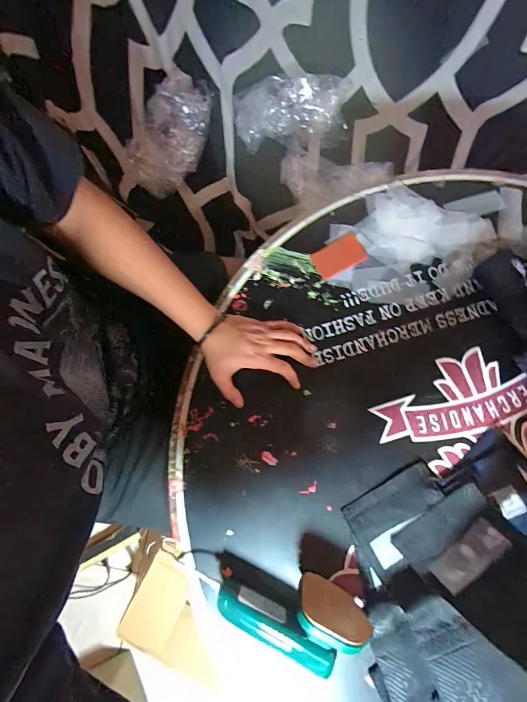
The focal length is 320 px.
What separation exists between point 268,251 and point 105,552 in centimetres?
92.5

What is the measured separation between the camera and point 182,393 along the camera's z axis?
50.0cm

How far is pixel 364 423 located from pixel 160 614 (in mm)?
638

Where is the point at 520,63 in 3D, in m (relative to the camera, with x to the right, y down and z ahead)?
(0.672, -0.752, 0.833)

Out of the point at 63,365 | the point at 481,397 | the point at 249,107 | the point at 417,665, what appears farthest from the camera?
the point at 249,107

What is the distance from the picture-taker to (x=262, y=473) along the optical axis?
0.475 metres

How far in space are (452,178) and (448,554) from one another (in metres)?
0.616

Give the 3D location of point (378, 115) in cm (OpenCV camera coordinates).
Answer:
(32.1, -65.7, 88.9)

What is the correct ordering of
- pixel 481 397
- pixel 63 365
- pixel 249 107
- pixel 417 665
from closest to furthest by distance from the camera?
1. pixel 63 365
2. pixel 417 665
3. pixel 481 397
4. pixel 249 107

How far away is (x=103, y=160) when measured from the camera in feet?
2.949

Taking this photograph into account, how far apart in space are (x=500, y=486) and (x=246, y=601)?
0.387 m

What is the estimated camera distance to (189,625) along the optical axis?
26.98 inches

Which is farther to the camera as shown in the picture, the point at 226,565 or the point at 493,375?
the point at 493,375

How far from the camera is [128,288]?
0.439 meters

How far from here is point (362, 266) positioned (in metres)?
0.545

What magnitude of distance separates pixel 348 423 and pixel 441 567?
0.212 m

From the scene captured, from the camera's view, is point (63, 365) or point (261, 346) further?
point (261, 346)

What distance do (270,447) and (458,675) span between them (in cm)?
34.2

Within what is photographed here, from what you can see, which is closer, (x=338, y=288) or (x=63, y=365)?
(x=63, y=365)

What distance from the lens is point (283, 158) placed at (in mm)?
856

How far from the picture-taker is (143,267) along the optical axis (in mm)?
423

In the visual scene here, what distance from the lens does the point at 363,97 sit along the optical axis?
88.2 cm

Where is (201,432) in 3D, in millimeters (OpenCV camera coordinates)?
(-96, 126, 490)
